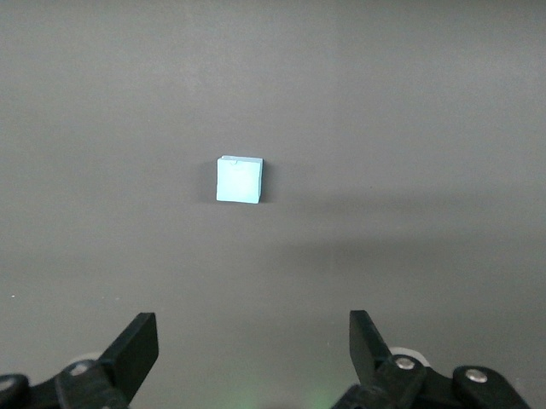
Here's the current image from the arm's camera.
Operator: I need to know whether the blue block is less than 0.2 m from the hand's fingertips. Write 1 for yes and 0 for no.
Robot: 0
